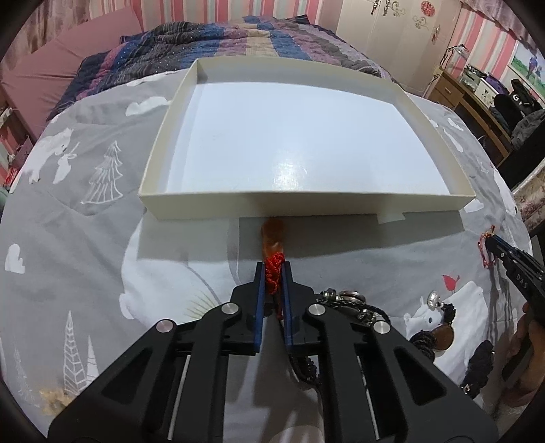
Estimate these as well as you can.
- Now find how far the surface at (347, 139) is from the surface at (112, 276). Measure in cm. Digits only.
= 25.2
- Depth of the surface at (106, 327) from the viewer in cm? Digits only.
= 9.8
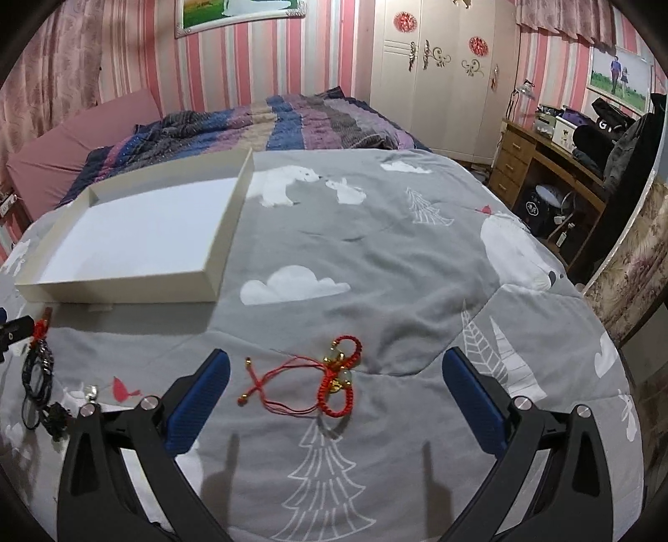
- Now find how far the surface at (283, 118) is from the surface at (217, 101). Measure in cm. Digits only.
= 145.8
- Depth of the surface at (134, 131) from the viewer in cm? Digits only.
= 154.6
